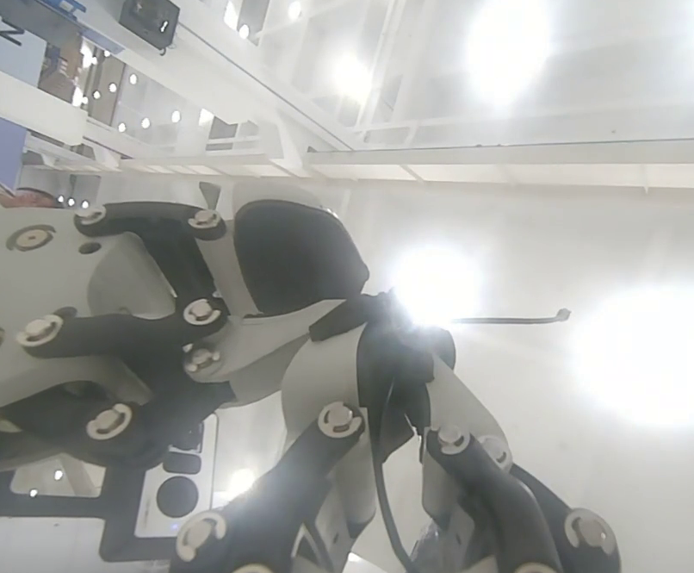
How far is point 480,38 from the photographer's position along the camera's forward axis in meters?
4.410

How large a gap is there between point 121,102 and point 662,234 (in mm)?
7109

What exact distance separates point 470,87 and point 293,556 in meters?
5.160

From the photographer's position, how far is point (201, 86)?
5883 millimetres

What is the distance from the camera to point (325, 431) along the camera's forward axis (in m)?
0.087

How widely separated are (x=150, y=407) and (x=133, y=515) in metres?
0.099

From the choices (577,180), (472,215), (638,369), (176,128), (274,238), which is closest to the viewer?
(274,238)

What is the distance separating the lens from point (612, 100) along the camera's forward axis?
344.1 cm

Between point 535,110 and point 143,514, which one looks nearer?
point 143,514

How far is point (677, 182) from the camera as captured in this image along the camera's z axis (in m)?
3.102

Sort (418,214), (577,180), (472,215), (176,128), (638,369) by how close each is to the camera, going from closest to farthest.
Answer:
1. (638,369)
2. (577,180)
3. (472,215)
4. (418,214)
5. (176,128)

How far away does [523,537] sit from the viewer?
60 mm

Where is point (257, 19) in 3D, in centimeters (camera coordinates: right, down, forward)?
(-110.6, -357.1, 606.5)

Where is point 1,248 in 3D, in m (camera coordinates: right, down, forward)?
(-0.095, -0.009, 0.127)

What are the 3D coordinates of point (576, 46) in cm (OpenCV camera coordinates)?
(223.0, -226.2, 369.9)

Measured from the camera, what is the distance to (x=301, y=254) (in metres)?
0.128

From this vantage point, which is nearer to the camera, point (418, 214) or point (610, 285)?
point (610, 285)

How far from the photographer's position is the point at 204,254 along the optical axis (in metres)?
0.133

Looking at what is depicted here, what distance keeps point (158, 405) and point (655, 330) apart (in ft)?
12.583

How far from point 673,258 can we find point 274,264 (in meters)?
3.985

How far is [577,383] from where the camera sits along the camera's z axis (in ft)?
10.249

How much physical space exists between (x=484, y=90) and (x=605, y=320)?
283.9 centimetres

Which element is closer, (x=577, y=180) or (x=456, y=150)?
(x=577, y=180)
